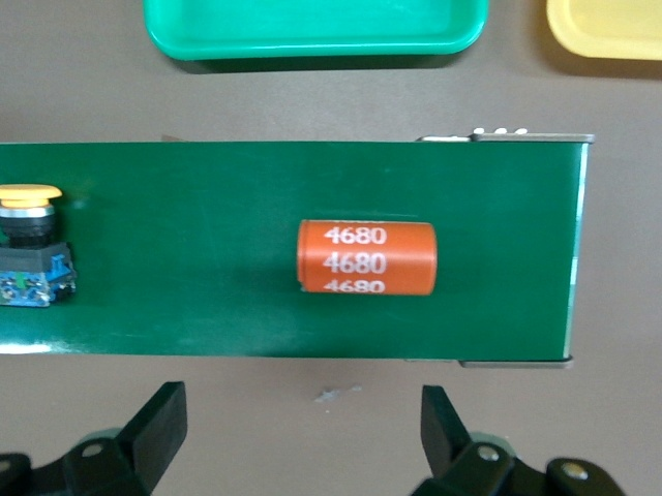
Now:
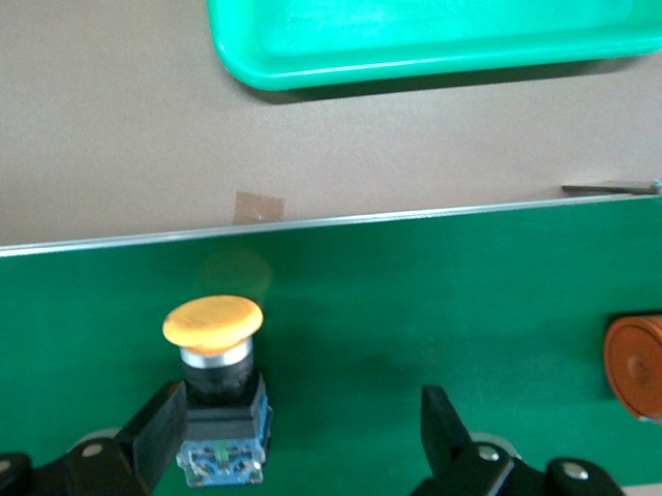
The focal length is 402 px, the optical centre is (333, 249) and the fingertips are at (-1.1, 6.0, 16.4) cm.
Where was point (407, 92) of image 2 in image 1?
[287, 71]
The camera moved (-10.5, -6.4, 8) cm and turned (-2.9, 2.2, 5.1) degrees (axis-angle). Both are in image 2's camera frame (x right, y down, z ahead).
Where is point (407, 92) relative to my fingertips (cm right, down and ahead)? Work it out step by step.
In image 1: (287, 71)
Lens distortion: small
Corrected for the turn = (287, 71) rotated by (2.9, -2.2, -5.1) degrees = (253, 51)
Disparity in x = 253 − 407 = -154 px
Pixels from centre = 253 − 333 = -80 px
Depth = (focal length × move right − pixels from centre × move ahead) ÷ disparity = (402 × (-10.5) − (-80) × 8) ÷ (-154) = (-4221 − (-640)) ÷ (-154) = -3581 ÷ (-154) = 23.3 cm
Right of the camera = (x − centre x) × depth ÷ focal length = (407 − 333) × 23.3 ÷ 402 = 4.3 cm
Down from the camera = (y − centre y) × depth ÷ focal length = (92 − 249) × 23.3 ÷ 402 = -9.1 cm
Offset = (right, down, depth) − fingertips = (4.3, -9.1, 23.3) − (-1.1, 6.0, 16.4) = (5.4, -15.1, 6.9) cm
Between the fingers? no
